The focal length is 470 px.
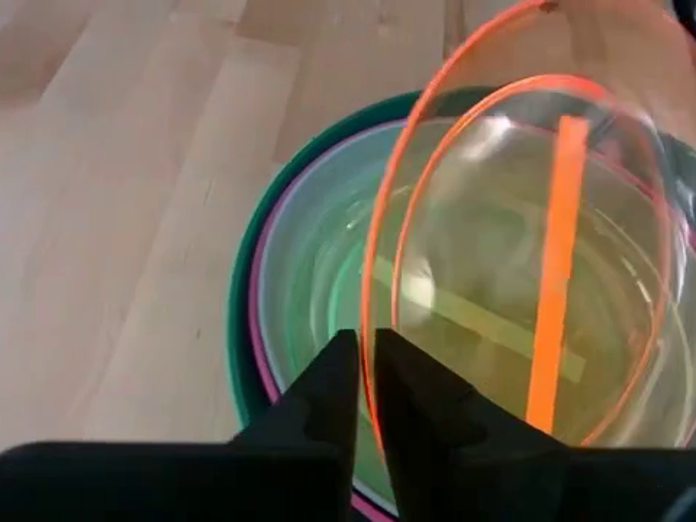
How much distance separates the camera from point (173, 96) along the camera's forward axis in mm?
276

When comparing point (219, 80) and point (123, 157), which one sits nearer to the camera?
point (123, 157)

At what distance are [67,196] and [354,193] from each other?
150mm

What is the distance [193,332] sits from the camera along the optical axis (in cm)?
21.0

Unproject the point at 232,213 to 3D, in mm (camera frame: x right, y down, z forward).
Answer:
(-61, -25, 243)

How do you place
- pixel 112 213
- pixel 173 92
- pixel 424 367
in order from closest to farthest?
pixel 424 367 < pixel 112 213 < pixel 173 92

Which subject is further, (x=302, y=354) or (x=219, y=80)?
(x=219, y=80)

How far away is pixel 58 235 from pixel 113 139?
65 mm

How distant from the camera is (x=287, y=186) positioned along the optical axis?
199mm

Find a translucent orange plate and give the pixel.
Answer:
(547,247)

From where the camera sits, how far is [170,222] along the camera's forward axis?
0.23 meters

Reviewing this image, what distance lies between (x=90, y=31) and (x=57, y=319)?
0.20 metres

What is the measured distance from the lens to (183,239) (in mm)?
232

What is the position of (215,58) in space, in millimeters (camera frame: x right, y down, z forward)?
(-85, -130, 296)

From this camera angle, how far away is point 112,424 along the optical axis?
0.19 metres

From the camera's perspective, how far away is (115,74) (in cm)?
27.8

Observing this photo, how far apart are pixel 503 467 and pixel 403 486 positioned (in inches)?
1.50

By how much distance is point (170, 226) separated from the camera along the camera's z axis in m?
0.23
